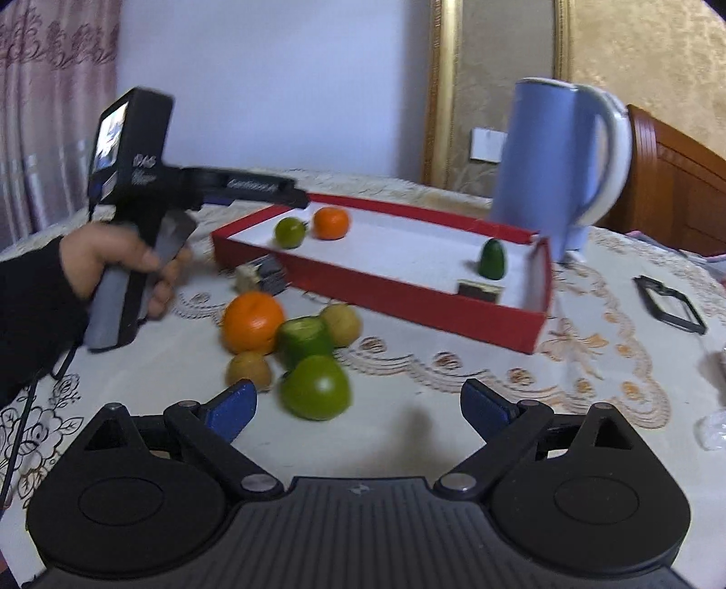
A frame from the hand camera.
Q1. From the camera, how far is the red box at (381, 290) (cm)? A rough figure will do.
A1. roughly 26 centimeters

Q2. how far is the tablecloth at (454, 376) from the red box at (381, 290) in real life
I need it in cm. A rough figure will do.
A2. roughly 9 centimeters

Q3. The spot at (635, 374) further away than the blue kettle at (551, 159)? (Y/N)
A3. N

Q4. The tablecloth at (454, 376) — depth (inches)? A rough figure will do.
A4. roughly 8 inches

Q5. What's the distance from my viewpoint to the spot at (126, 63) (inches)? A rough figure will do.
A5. roughly 36 inches

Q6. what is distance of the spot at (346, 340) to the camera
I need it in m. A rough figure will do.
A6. roughly 0.23 meters

